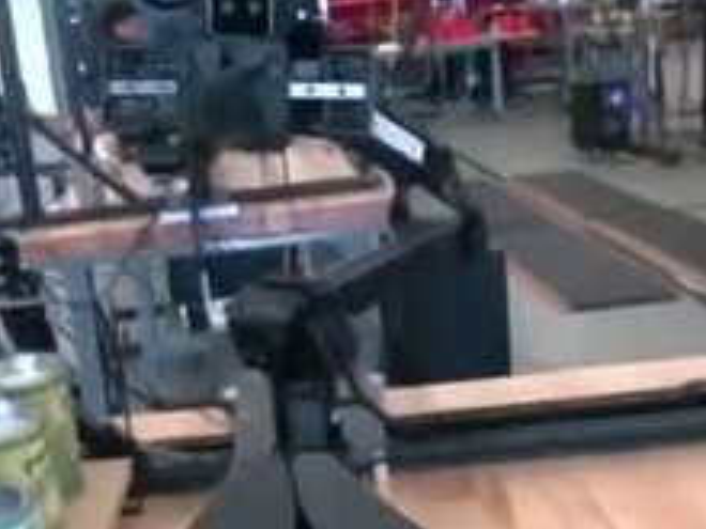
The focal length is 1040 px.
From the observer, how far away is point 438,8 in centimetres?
521.7

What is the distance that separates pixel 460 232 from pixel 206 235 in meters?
1.135

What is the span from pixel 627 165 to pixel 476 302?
363.1cm

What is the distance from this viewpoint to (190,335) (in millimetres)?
3359

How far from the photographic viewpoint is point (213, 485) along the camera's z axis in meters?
0.841

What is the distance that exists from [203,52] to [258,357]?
268mm

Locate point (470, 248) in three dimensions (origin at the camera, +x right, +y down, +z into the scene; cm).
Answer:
(10.6, -1.4, 101.9)

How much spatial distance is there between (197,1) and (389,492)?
394 mm

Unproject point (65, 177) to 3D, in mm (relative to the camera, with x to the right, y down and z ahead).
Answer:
(-704, -212, 2488)

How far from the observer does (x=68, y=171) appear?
248.3 cm

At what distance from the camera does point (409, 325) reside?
2.888 metres

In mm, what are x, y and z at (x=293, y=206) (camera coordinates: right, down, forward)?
(-125, -111, 2064)

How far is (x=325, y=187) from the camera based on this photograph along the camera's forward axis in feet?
7.042

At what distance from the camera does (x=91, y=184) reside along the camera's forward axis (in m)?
2.371

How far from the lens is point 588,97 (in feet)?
19.394

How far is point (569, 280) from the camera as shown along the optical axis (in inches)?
173.60
